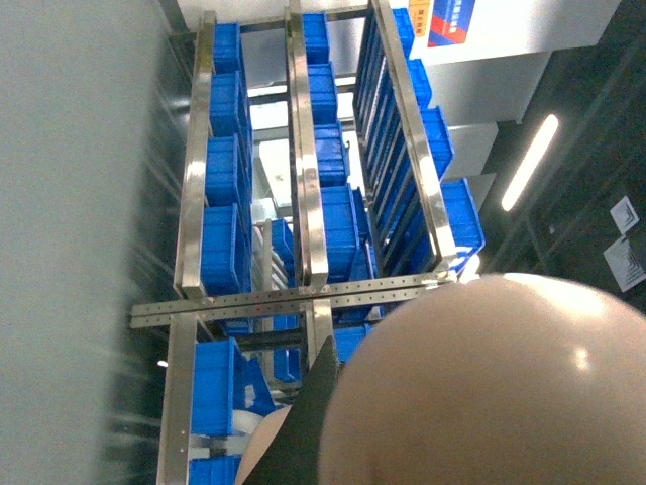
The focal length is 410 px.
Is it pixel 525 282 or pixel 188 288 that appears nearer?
pixel 525 282

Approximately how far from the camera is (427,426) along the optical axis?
0.214 feet

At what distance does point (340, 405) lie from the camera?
0.079 meters

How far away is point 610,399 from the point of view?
6.0 cm

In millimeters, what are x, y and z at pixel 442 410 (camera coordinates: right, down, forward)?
(18, 25, 65)

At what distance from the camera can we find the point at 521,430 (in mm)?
60

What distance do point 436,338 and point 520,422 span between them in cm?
1.9

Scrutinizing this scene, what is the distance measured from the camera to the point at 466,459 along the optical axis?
61 millimetres

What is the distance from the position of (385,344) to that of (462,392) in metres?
0.018

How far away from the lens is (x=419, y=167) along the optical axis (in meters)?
1.916

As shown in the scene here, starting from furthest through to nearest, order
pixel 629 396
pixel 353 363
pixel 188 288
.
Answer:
pixel 188 288, pixel 353 363, pixel 629 396

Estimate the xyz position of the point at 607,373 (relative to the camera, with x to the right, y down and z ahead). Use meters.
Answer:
(0.042, 0.018, 0.063)

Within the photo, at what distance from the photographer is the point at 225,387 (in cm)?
157.2

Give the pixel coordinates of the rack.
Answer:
(304, 202)

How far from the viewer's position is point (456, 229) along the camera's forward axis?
5.968 feet

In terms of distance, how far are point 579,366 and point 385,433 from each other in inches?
1.30

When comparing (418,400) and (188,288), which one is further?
(188,288)

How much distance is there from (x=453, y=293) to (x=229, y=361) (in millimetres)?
1655
